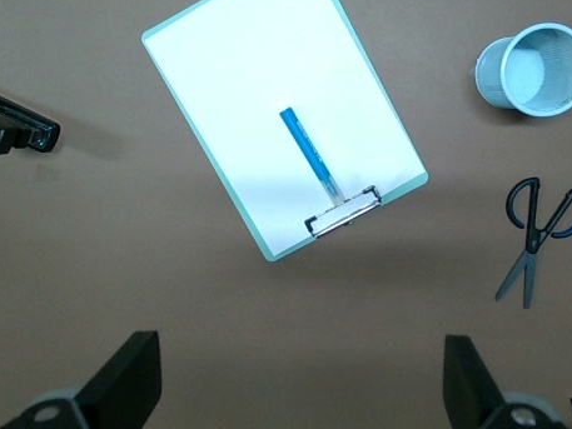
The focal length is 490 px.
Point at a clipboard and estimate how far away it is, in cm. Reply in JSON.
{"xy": [269, 44], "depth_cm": 55.8}
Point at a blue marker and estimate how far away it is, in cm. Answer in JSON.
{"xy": [289, 118], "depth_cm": 56.1}
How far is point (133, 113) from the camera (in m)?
0.57
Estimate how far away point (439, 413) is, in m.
0.62
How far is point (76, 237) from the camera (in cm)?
59.2
